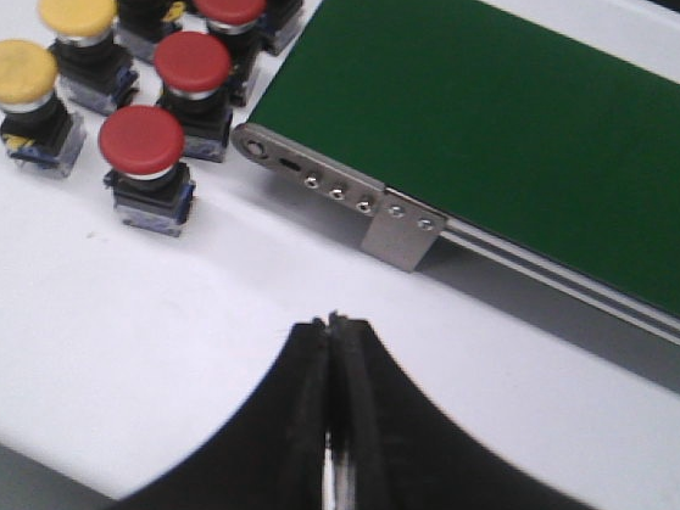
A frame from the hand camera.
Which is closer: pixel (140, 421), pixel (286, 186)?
pixel (140, 421)
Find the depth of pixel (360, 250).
~13.9 inches
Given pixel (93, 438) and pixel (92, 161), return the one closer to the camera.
pixel (93, 438)
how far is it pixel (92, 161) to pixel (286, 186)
~4.5 inches
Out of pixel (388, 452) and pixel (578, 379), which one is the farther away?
pixel (578, 379)
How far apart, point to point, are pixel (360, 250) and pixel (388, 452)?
~11.1 inches
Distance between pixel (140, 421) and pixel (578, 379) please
~9.3 inches
